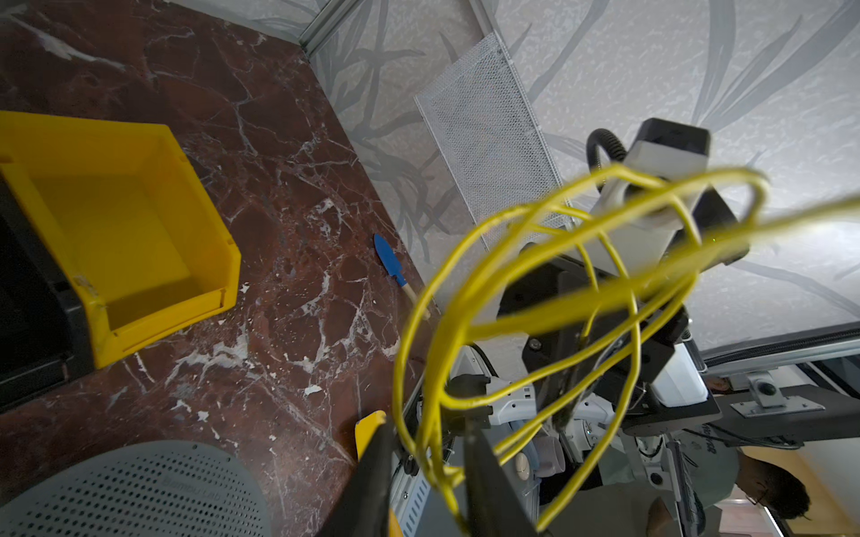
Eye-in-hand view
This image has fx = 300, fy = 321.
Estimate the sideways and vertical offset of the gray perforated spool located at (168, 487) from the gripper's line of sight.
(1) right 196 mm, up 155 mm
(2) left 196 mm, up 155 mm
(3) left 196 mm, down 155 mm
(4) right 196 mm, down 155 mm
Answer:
(3)
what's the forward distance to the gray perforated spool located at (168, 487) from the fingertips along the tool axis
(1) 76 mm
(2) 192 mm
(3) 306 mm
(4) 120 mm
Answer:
(1)
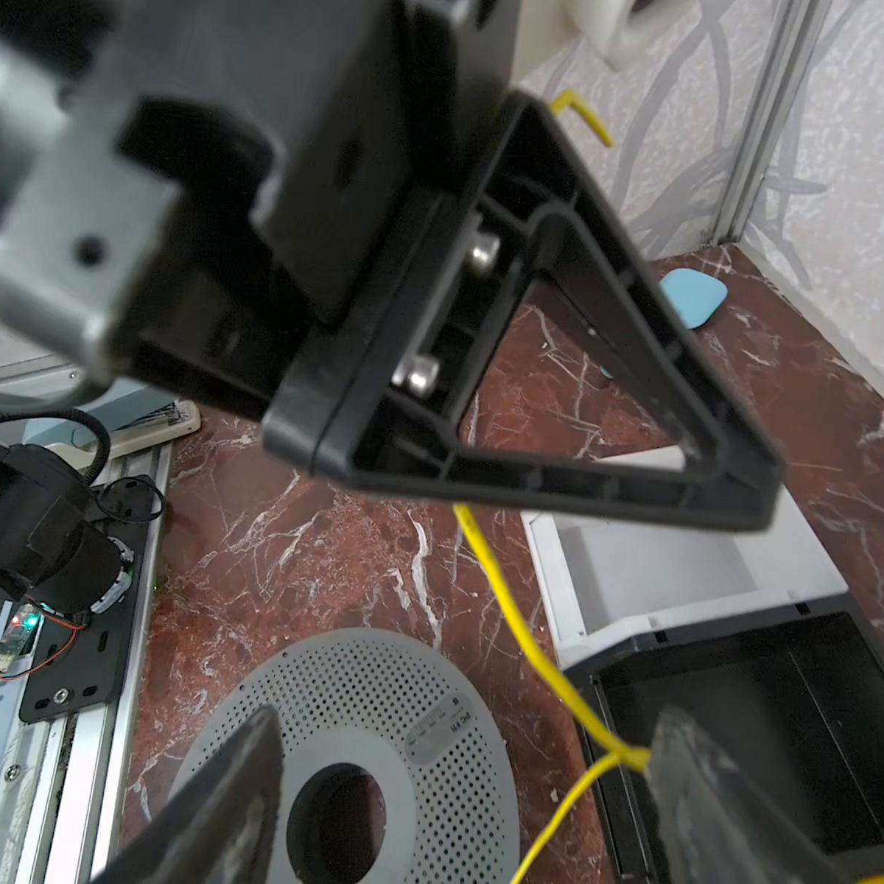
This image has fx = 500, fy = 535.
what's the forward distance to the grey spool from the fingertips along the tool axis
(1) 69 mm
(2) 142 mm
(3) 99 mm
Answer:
(2)
